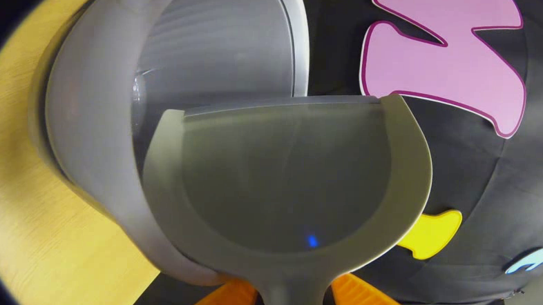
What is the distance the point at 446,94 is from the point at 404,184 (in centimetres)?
22.0

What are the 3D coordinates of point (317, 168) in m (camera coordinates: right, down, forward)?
(0.033, 0.013, 0.157)

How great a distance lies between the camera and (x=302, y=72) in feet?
0.70

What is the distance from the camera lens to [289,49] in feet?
0.62

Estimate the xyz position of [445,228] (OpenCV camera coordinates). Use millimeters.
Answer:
(309, 150, 280)

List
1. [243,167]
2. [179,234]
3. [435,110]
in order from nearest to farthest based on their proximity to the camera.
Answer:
[179,234] < [243,167] < [435,110]

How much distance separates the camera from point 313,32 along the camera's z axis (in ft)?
0.98

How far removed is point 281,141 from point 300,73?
98mm

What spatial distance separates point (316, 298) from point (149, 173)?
13.7cm

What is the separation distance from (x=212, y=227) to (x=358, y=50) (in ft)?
1.05

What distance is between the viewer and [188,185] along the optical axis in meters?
0.16

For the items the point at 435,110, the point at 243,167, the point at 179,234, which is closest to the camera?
the point at 179,234

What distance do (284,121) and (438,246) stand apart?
0.40 m

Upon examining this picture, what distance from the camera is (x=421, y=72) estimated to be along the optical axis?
9.53 inches

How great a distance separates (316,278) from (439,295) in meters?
0.60

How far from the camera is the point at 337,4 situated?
0.26 meters

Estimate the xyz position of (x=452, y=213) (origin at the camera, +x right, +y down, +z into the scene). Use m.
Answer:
(0.308, 0.113, 0.269)

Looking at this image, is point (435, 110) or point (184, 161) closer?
point (184, 161)

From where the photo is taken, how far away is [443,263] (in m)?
0.31

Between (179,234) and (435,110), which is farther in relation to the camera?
(435,110)

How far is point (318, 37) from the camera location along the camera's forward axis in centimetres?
30.0

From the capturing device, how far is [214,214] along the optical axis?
152mm
